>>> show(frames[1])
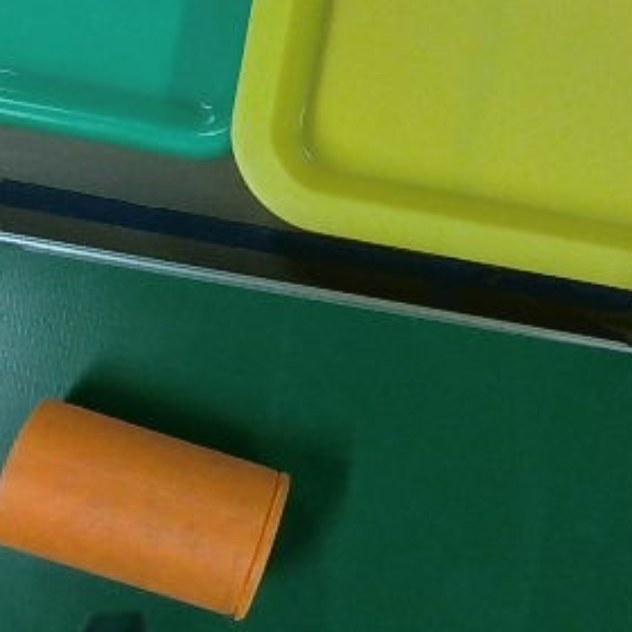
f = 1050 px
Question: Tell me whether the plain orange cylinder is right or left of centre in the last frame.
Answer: left

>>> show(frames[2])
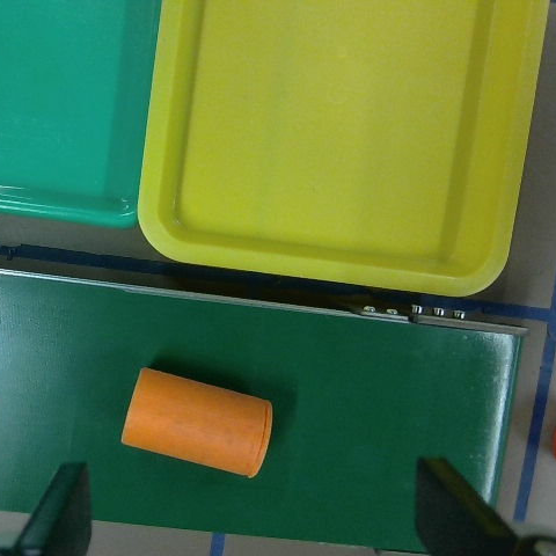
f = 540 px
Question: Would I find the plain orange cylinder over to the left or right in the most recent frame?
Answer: left

